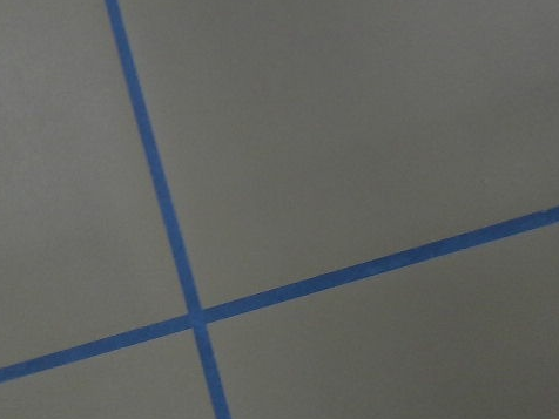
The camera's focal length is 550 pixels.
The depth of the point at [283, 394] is 351 millimeters.
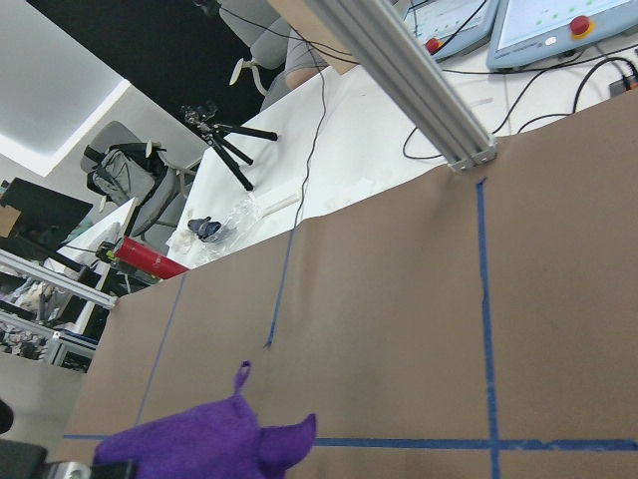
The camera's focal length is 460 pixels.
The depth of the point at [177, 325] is 1089 millimeters.
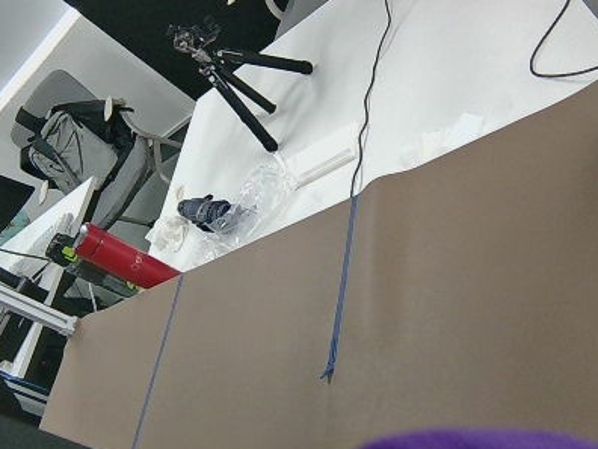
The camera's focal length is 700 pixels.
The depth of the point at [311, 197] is 1177 millimeters.
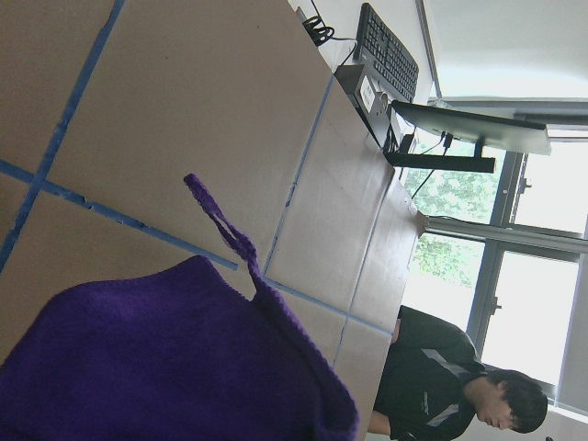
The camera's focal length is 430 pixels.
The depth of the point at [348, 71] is 1002 millimeters.
